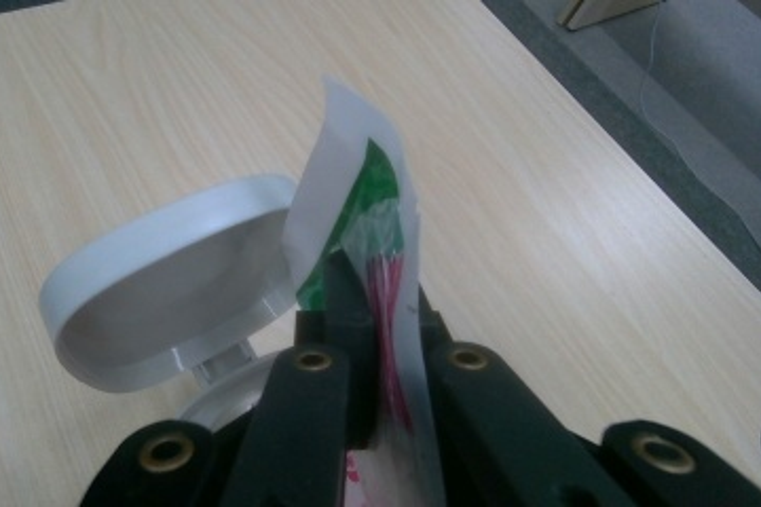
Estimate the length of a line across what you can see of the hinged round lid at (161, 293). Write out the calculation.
True span ≈ 5.3 cm
Edges: (54, 343), (279, 240)
Span in pixels = √((279 − 54)² + (343 − 240)²) = 247 px
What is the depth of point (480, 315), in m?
0.30
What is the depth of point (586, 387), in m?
0.29
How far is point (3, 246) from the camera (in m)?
0.27
